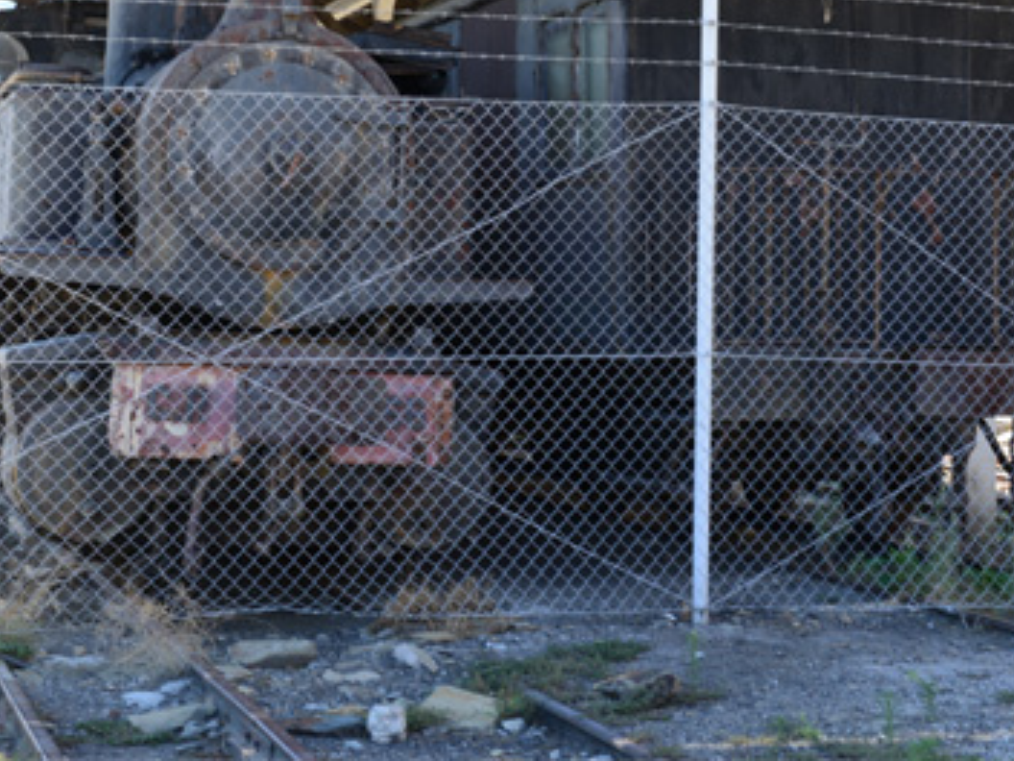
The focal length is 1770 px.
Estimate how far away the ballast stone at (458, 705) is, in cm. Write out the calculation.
Opposite edges: (422, 700), (499, 719)
Physical size ≈ 27.5 cm
Apparent size = sqrt((499 - 422)^2 + (719 - 700)^2) = 79 px
Distance = focal length * physical size / apparent size = 1770 * 27.5 / 79 = 616.1 cm
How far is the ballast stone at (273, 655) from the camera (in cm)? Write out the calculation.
Opposite edges: (228, 654), (318, 652)
Physical size ≈ 35.6 cm
Apparent size = sqrt((318 - 228)^2 + (654 - 652)^2) = 90 px
Distance = focal length * physical size / apparent size = 1770 * 35.6 / 90 = 700.1 cm
